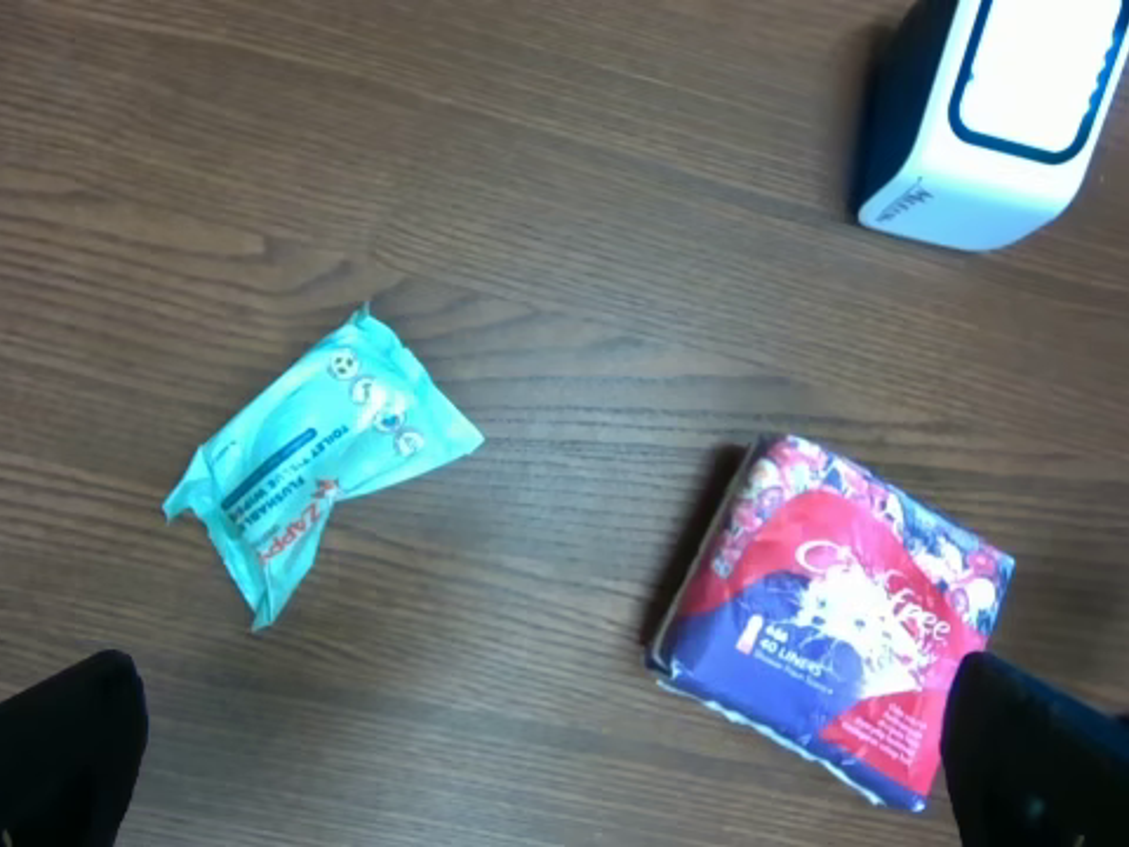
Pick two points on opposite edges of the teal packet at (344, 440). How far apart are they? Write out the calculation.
True size ≈ 11.8 cm
Edge pixels: (217, 549), (424, 372)
Size in the image = √((424 − 217)² + (549 − 372)²) = 272 px
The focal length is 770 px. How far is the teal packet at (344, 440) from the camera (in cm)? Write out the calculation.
Depth = focal length × true size / size in the image = 770 × 11.8 / 272 = 33.4 cm
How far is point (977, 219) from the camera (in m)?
0.377
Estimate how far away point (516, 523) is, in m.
0.363
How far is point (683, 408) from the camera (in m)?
0.382
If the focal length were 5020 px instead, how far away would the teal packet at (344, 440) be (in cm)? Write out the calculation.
Depth = focal length × true size / size in the image = 5020 × 11.8 / 272 = 217.8 cm
